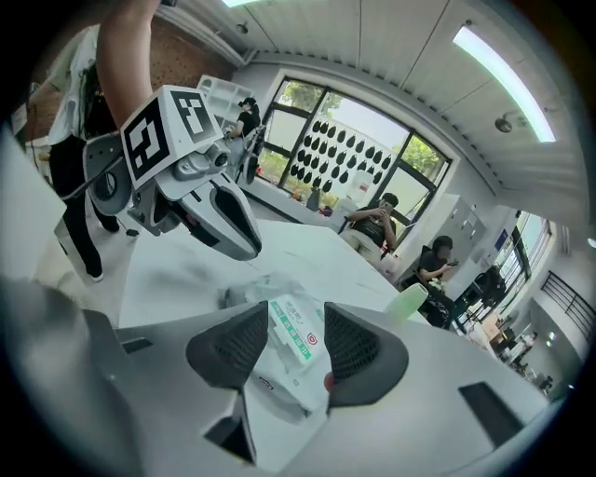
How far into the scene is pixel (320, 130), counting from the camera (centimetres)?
About 220.6 cm.
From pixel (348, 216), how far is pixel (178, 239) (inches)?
About 63.6 in.
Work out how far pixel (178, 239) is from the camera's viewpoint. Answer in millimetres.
About 218 mm.
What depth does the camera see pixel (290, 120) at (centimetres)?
About 228.9 cm.
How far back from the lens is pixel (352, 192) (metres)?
About 1.936 m.
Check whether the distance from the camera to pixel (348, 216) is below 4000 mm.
Yes.
